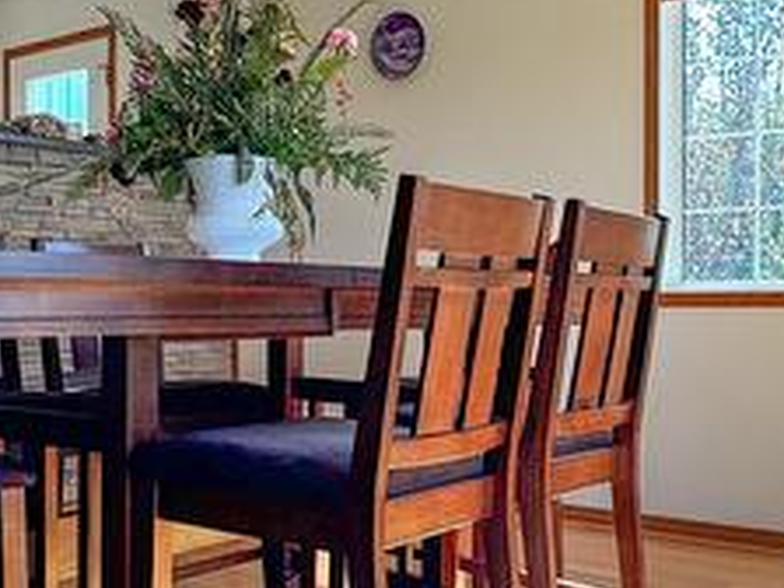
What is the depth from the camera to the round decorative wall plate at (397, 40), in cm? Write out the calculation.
Edge pixels: (396, 8), (396, 82)
Actual size parallel to the image plane ≈ 31.6 cm
Apparent size = 82 − 8 = 74 px
Focal length ≈ 1060 px
Distance = focal length × actual size / apparent size = 1060 × 31.6 / 74 = 452.6 cm
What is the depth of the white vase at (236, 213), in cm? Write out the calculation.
Edge pixels: (234, 155), (234, 260)
Actual size parallel to the image plane ≈ 20.5 cm
Apparent size = 260 − 155 = 105 px
Distance = focal length × actual size / apparent size = 1060 × 20.5 / 105 = 207.0 cm
